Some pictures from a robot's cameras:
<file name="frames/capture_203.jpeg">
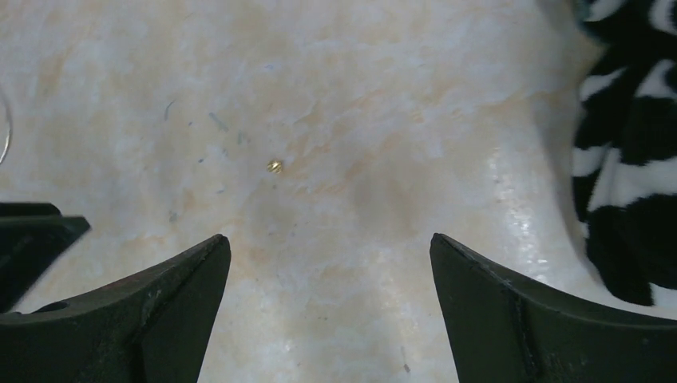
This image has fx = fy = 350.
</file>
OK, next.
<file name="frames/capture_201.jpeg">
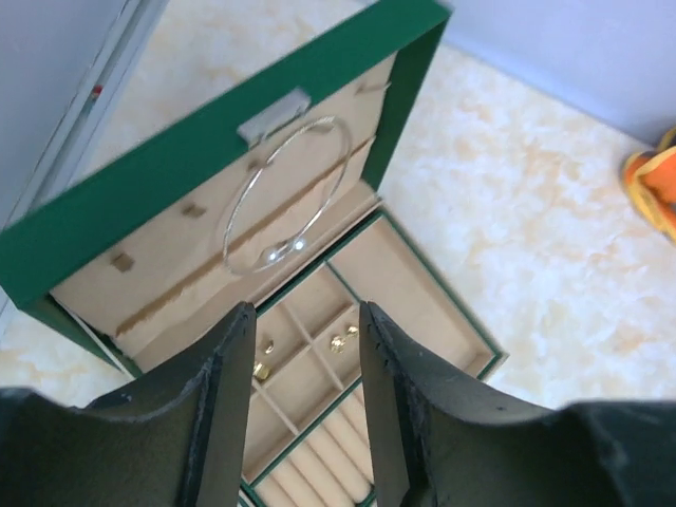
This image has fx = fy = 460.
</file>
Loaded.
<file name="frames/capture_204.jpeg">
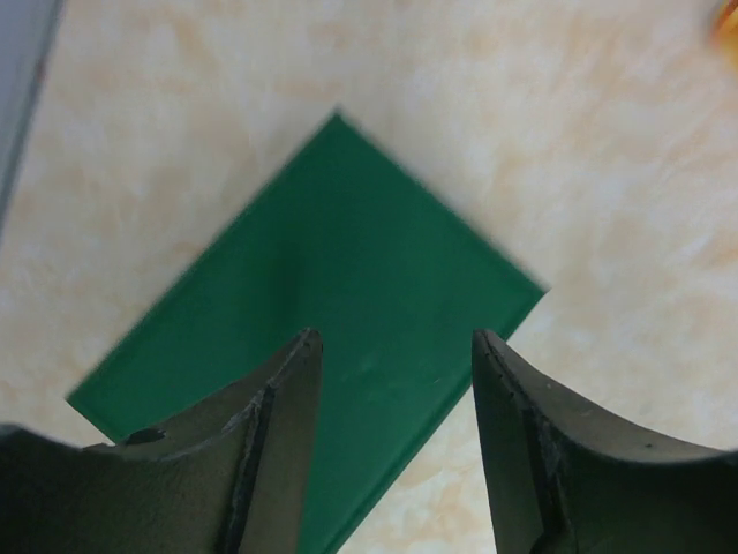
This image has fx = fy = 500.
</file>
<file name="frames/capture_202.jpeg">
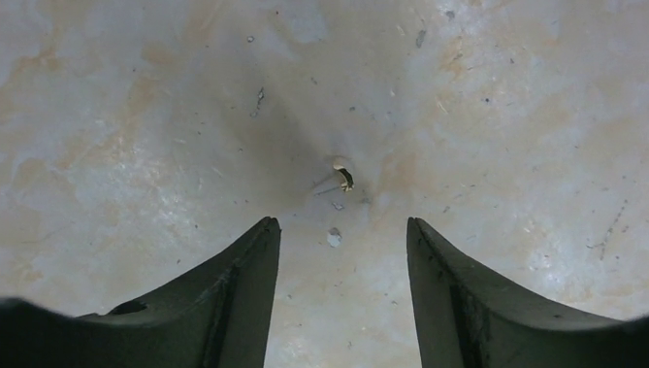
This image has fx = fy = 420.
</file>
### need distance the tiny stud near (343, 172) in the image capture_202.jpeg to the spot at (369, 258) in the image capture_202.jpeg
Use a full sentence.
The segment joining the tiny stud near (343, 172) in the image capture_202.jpeg and the spot at (369, 258) in the image capture_202.jpeg has a length of 4.3 cm.

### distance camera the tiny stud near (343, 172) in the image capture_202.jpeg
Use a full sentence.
The distance from the camera to the tiny stud near (343, 172) in the image capture_202.jpeg is 16.6 cm.

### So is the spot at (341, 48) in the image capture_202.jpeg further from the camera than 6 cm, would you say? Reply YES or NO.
YES.

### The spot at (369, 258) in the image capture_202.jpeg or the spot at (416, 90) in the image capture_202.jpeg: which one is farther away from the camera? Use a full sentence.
Of the spot at (369, 258) in the image capture_202.jpeg and the spot at (416, 90) in the image capture_202.jpeg, the one with the larger depth is the spot at (369, 258) in the image capture_202.jpeg.

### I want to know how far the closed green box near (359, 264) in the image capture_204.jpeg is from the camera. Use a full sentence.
The range from the camera to the closed green box near (359, 264) in the image capture_204.jpeg is 29.9 cm.

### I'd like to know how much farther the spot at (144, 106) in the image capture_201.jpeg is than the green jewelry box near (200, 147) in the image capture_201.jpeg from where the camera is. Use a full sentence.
The offset in depth of the spot at (144, 106) in the image capture_201.jpeg relative to the green jewelry box near (200, 147) in the image capture_201.jpeg is 21.8 cm.

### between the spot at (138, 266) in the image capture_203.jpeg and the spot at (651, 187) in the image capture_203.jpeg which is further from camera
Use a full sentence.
Ranking the spot at (138, 266) in the image capture_203.jpeg and the spot at (651, 187) in the image capture_203.jpeg by depth, the farther comes out as the spot at (138, 266) in the image capture_203.jpeg.

